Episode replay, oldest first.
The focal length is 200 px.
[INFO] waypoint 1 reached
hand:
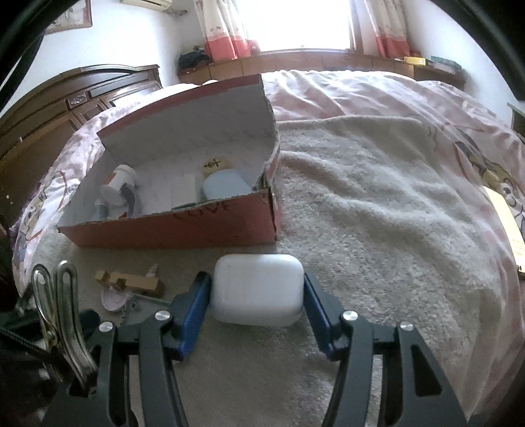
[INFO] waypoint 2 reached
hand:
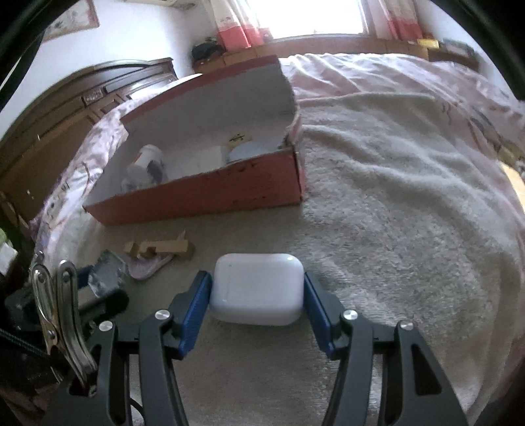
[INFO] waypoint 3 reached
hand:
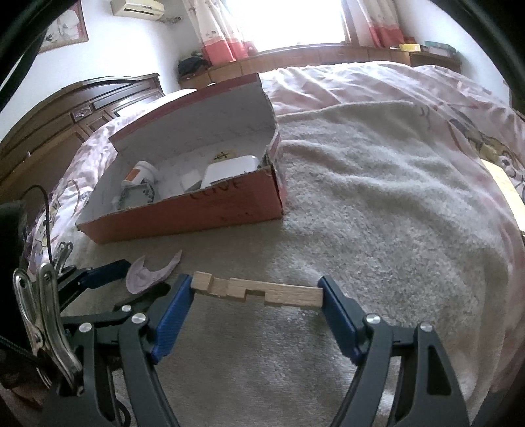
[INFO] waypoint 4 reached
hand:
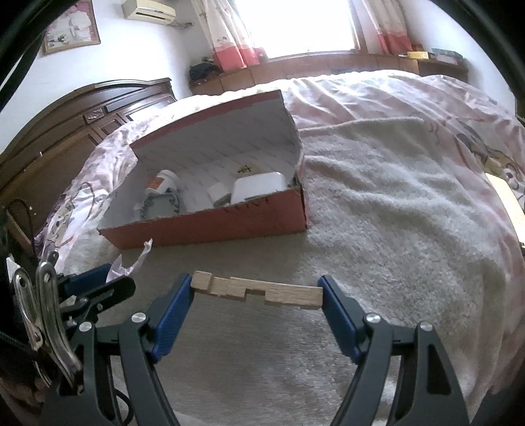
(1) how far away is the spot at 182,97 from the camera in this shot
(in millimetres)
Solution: Approximately 1843 millimeters.
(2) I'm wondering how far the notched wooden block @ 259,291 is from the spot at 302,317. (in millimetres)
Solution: Approximately 55 millimeters.
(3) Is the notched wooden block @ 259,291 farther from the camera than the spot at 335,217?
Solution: No.
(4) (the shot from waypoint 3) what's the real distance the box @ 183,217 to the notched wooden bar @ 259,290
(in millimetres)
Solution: Approximately 98 millimeters.
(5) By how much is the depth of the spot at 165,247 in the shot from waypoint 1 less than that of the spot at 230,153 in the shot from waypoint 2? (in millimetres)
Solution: 29 millimeters.
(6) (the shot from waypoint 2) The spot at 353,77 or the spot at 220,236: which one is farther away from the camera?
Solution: The spot at 353,77.
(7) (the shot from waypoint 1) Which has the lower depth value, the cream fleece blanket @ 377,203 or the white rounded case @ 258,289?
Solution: The white rounded case.
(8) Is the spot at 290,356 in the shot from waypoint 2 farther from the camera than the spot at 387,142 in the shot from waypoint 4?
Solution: No.
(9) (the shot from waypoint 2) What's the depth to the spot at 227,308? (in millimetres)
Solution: Approximately 102 millimeters.
